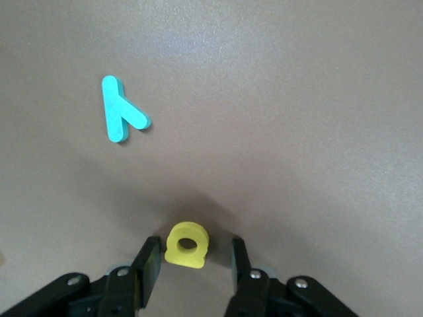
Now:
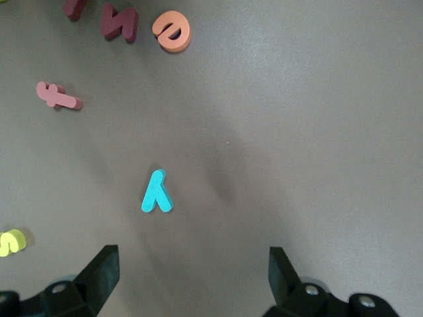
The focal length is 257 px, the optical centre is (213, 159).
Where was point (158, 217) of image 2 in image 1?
[138, 145]
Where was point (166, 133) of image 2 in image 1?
[96, 24]
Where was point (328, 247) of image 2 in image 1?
[377, 77]
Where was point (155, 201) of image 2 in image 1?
[122, 119]
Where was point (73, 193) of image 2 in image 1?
[17, 167]
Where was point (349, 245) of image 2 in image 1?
[403, 61]
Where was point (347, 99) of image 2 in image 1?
out of view
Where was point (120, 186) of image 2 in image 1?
[72, 127]
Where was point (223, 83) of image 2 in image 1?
out of view
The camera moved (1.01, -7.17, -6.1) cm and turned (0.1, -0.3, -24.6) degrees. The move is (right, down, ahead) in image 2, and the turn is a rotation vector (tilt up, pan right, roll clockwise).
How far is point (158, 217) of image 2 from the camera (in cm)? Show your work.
Match in image 1: (138, 145)
Lens distortion: small
Corrected for the turn = (138, 145) rotated by (-0.1, 0.3, 24.6) degrees = (152, 116)
Parallax in y = 116 − 217 = -101 px
Pixels from centre = 116 − 159 = -43 px
Depth = (focal length × move down − pixels from centre × move ahead) ÷ parallax = (257 × (-7.17) − (-43) × (-6.1)) ÷ (-101) = (-1842.69 − 262.3) ÷ (-101) = -2104.99 ÷ (-101) = 20.8 cm
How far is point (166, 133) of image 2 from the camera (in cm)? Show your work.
Match in image 1: (96, 24)
Lens distortion: small
Corrected for the turn = (96, 24) rotated by (-0.1, 0.3, 24.6) degrees = (164, -11)
Parallax in y = -11 − 133 = -144 px
Pixels from centre = -11 − 159 = -170 px
Depth = (focal length × move down − pixels from centre × move ahead) ÷ parallax = (257 × (-7.17) − (-170) × (-6.1)) ÷ (-144) = (-1842.69 − 1037) ÷ (-144) = -2879.69 ÷ (-144) = 20.0 cm
